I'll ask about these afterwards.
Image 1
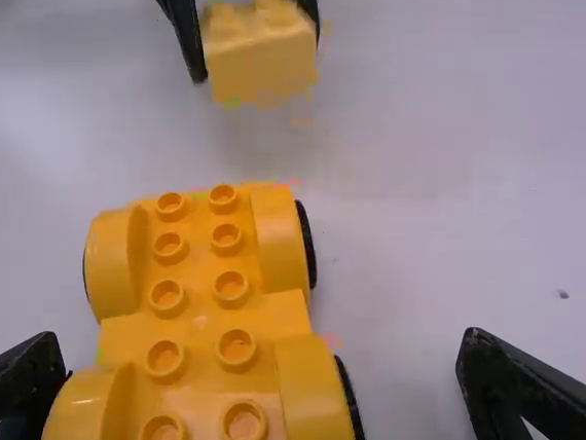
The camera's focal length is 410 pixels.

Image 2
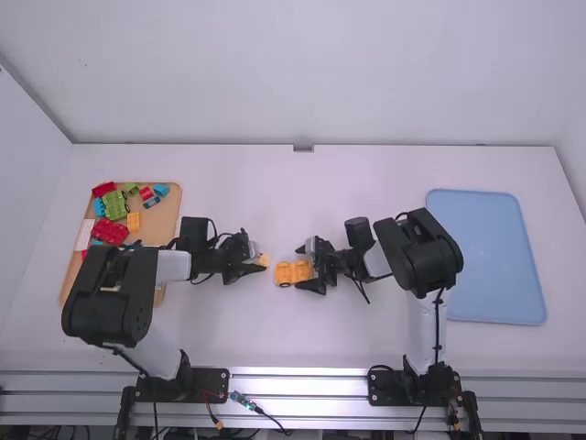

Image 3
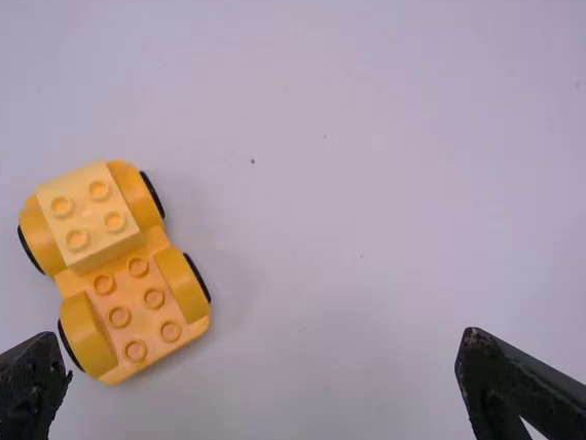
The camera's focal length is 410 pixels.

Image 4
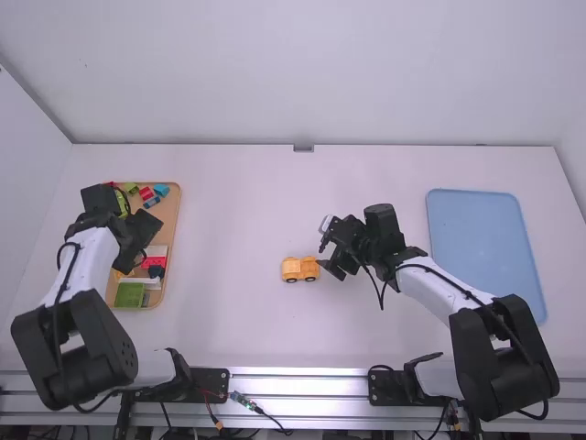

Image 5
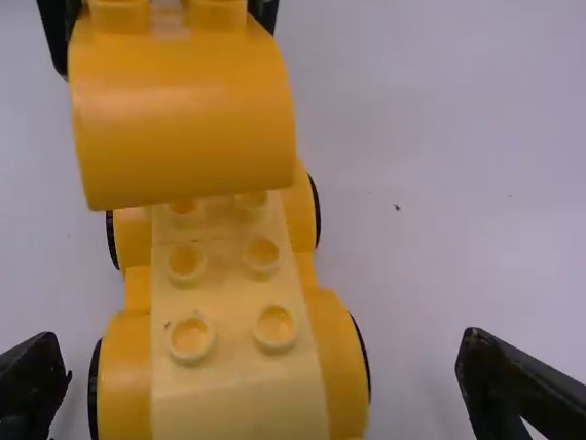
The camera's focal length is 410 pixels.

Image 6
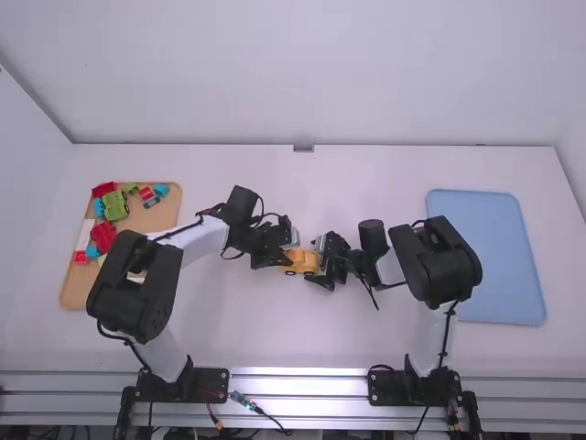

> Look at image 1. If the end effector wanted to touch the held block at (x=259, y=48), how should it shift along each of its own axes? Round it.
Approximately 0 cm to the left, 6 cm up and 6 cm forward.
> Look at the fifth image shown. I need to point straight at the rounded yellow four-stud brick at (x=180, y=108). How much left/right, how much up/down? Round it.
Roughly 1 cm to the left and 6 cm up.
